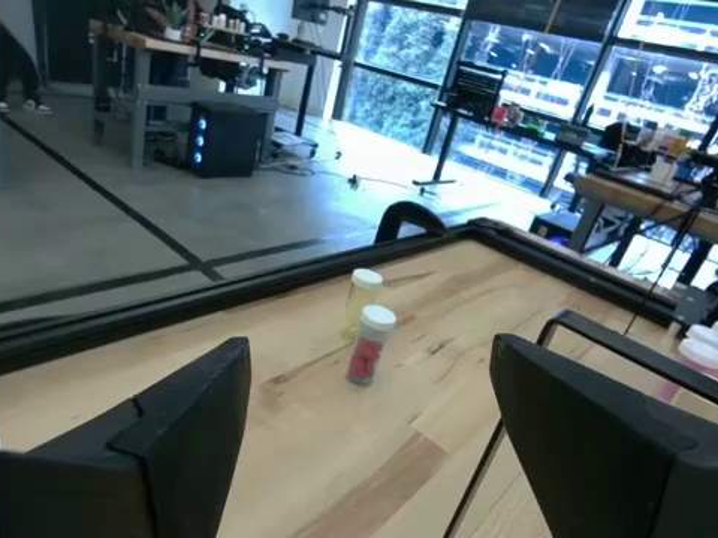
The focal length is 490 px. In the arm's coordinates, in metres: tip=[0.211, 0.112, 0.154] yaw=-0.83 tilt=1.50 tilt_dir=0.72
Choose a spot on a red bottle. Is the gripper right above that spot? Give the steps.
Red bottle: at (365, 347)
Spot straight below the gripper: below the image
Offset right in the image ≈ 0.056 m
Offset up in the image ≈ 0.228 m
Image right, in the arm's axes = (cos(yaw), sin(yaw)) = (cos(-0.83), sin(-0.83)) = (0.675, -0.738)
Image up, in the arm's axes = (-sin(yaw), cos(yaw)) = (0.738, 0.675)
Move = offset right × image right + offset up × image up = 0.056 × (0.675, -0.738) + 0.228 × (0.738, 0.675) = (0.206, 0.113) m
New position = tip + move = (0.211, 0.112) + (0.206, 0.113) = (0.417, 0.225) m
Length of the move = √(0.206² + 0.113²) = 0.235 m
Lined up (within 0.02 m)? 0.235 ≥ 0.02, so no
